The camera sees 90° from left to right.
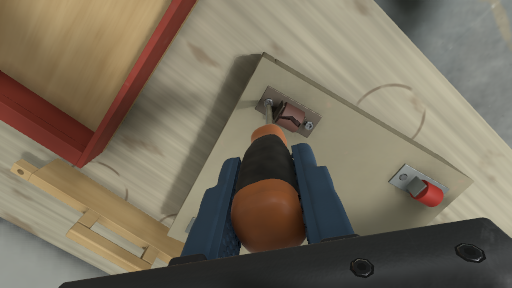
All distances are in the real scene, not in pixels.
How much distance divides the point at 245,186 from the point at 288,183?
18mm

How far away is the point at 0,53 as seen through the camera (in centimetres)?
35.2

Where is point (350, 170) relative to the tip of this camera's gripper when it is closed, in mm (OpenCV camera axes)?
(115, 22, 181)

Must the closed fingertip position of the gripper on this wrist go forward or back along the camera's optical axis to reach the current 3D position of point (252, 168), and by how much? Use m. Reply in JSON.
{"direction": "back", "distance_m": 0.030}

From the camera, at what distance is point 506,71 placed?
106.9 centimetres

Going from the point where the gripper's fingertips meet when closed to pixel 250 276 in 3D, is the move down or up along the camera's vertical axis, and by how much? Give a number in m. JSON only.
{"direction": "down", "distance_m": 0.018}

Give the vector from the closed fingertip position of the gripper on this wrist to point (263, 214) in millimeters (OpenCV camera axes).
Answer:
(-5, 14, -55)

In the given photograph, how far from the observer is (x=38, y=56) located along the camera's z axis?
1.154ft

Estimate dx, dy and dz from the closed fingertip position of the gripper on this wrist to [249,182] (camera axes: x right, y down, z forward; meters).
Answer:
(-0.010, 0.004, -0.041)

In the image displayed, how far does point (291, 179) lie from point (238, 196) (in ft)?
0.083

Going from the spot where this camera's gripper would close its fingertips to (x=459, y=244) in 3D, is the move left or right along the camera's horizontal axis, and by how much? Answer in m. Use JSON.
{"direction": "right", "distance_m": 0.034}

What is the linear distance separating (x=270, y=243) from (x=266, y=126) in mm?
93

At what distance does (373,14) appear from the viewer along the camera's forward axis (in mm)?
320

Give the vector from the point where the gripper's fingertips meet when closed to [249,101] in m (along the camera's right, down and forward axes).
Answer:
(-0.015, -0.063, 0.149)

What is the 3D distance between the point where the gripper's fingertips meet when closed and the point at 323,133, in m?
0.180

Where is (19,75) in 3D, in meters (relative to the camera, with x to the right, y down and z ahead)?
(-0.336, -0.097, 0.364)

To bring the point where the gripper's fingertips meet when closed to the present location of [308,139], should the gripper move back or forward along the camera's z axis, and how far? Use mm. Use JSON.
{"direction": "forward", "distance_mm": 166}

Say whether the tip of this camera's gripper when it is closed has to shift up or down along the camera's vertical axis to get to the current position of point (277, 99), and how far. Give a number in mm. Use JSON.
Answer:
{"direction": "up", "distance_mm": 64}

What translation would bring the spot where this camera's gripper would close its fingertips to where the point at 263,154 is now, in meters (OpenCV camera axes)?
(-0.004, -0.007, -0.021)

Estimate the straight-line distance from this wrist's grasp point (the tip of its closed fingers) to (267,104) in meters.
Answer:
0.133
